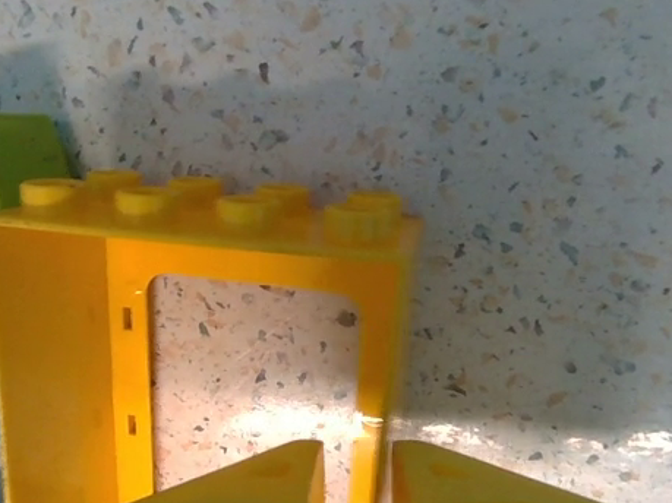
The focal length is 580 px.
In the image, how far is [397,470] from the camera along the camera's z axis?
8.5 cm

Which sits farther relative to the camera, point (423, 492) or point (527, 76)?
point (527, 76)

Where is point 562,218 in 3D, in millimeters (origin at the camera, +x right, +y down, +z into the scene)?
(38, -6, 96)

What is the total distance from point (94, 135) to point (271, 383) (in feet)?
0.20

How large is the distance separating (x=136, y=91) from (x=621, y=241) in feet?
0.30

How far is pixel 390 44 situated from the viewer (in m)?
0.10

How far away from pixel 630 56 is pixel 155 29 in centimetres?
8.3

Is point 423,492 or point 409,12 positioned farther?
point 409,12

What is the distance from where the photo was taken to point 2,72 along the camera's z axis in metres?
0.12

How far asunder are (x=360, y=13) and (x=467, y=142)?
0.094 ft

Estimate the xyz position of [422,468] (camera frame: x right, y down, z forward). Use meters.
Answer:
(0.012, 0.030, 0.078)

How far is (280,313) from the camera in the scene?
0.11m

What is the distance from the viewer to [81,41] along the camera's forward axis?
0.11m

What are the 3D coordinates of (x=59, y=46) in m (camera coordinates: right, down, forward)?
(-0.055, -0.041, 0.114)

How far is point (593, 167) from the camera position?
0.09 meters

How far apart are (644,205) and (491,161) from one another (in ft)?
0.09

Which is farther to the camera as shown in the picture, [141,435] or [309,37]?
[141,435]

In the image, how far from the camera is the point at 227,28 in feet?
0.34

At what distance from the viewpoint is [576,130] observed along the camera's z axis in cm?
9.3

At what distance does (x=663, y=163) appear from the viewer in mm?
90

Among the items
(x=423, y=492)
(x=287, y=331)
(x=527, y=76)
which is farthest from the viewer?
(x=287, y=331)

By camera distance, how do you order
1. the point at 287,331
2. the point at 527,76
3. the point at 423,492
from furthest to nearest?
the point at 287,331
the point at 527,76
the point at 423,492
